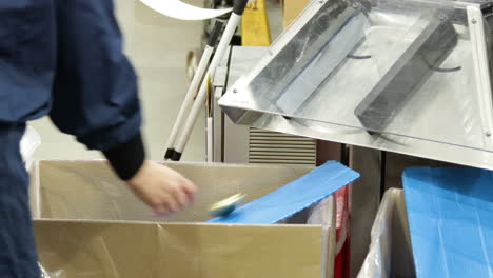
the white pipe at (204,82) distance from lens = 2809 millimeters
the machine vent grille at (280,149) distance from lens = 2591 millimeters
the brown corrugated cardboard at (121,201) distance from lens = 2373 millimeters
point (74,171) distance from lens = 2324 millimeters
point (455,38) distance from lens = 2474 millimeters
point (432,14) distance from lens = 2559 millimeters
